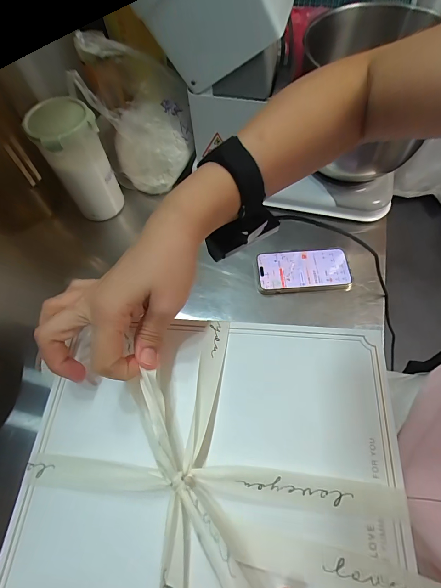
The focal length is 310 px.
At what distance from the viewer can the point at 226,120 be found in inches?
21.61

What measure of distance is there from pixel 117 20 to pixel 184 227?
1.738 feet

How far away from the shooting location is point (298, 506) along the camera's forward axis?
0.671ft

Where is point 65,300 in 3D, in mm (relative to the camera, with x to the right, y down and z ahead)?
(-114, 5, 229)

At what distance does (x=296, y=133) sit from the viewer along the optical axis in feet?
0.81

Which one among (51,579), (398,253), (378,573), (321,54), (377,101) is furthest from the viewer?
(398,253)

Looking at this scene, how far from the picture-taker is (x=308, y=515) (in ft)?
0.67

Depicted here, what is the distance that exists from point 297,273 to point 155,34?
0.42m

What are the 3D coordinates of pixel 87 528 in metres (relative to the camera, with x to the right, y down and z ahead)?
(-0.104, 0.183, 0.245)

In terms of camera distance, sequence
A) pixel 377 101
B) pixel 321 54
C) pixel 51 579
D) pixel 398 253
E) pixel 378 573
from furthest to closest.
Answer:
pixel 398 253 > pixel 321 54 > pixel 377 101 > pixel 51 579 > pixel 378 573

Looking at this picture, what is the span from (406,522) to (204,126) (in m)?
0.61

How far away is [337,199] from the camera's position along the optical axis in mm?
580

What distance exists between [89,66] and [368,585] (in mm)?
676

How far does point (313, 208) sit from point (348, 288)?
0.17 meters

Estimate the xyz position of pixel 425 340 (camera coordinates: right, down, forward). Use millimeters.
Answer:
(947, 216, 1447)

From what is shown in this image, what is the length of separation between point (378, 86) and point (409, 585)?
345mm

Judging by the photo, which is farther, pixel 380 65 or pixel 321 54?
pixel 321 54

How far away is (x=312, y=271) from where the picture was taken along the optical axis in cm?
55.0

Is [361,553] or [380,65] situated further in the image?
[380,65]

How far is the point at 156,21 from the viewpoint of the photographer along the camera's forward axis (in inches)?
16.35

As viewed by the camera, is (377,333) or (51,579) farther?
(377,333)

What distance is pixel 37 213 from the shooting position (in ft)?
2.15

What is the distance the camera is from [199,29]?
1.264 ft
